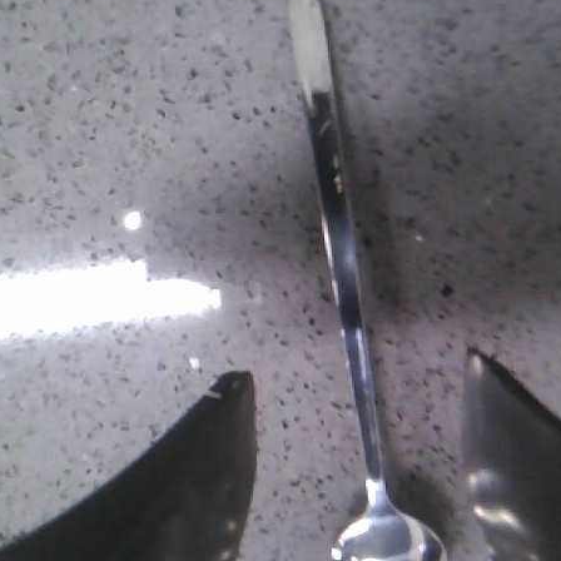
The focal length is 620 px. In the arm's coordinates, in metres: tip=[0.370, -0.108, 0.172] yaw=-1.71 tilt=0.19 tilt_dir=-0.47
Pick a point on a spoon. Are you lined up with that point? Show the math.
Spoon: at (385, 535)
Where the gripper would land: (351, 321)
Error right in the image ≈ 0.010 m
Error up in the image ≈ -0.069 m
Image right, in the arm's axes = (cos(yaw), sin(yaw)) = (cos(-1.71), sin(-1.71)) = (-0.139, -0.990)
Image up, in the arm's axes = (-sin(yaw), cos(yaw)) = (0.990, -0.139)
Move = error right × image right + error up × image up = 0.010 × (-0.139, -0.990) + (-0.069) × (0.990, -0.139) = (-0.070, 0.000) m
New position = tip + move = (0.370, -0.108) + (-0.070, 0.000) = (0.300, -0.108) m
Length of the move = √((-0.070)² + 0.000²) = 0.070 m
Lined up (within 0.02 m)? 0.070 ≥ 0.02, so no
